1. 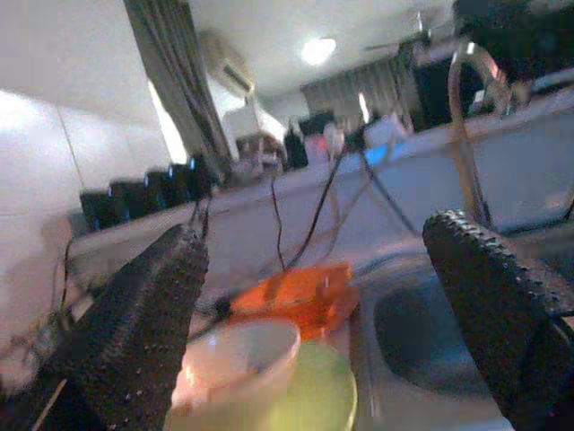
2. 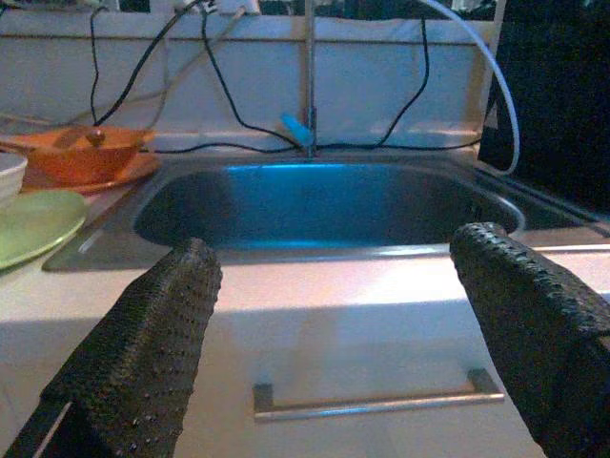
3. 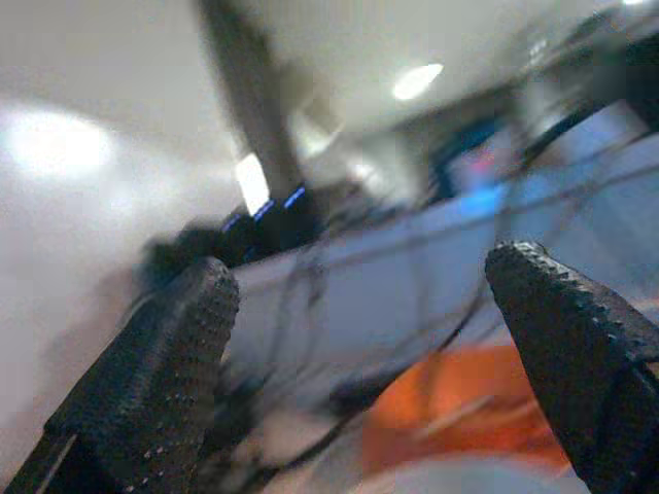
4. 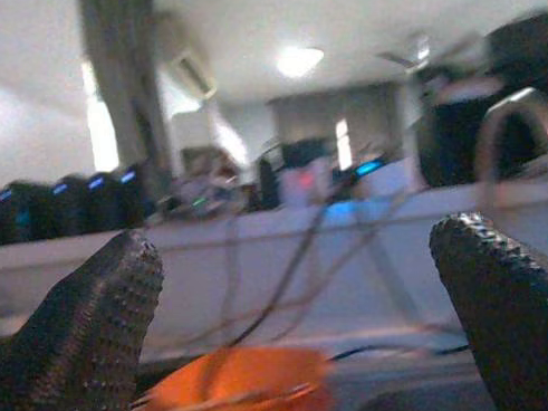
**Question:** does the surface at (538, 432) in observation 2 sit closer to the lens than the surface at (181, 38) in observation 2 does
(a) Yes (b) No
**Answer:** (a) Yes

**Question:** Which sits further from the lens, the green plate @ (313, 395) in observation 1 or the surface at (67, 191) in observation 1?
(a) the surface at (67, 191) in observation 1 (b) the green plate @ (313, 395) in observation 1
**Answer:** (a) the surface at (67, 191) in observation 1

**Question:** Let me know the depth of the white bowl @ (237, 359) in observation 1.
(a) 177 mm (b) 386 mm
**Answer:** (b) 386 mm

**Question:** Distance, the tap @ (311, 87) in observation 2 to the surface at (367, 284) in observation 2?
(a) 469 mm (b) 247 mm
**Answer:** (a) 469 mm

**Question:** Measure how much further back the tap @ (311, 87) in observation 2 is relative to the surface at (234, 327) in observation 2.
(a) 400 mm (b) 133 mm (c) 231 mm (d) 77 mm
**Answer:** (a) 400 mm

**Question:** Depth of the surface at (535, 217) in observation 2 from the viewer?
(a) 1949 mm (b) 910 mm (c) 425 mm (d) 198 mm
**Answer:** (c) 425 mm

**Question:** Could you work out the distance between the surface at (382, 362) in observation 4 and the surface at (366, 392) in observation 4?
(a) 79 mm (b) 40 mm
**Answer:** (a) 79 mm

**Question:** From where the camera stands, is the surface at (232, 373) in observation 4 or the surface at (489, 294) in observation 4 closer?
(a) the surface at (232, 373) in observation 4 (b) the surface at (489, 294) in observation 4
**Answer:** (b) the surface at (489, 294) in observation 4

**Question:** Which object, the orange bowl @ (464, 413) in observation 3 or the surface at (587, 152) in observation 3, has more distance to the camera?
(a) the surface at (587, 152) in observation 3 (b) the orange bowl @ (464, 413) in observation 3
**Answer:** (a) the surface at (587, 152) in observation 3

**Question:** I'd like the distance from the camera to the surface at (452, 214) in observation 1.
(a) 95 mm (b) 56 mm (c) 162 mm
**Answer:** (a) 95 mm

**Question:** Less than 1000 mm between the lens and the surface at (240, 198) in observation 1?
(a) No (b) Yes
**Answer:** (b) Yes

